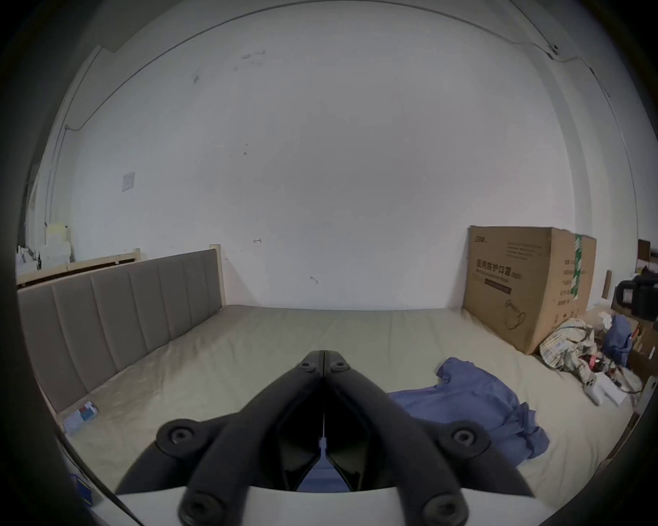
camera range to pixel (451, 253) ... 1.076 m
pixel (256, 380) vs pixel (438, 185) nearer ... pixel (256, 380)
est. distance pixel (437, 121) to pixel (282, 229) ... 1.172 m
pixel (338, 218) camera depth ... 1.095 m
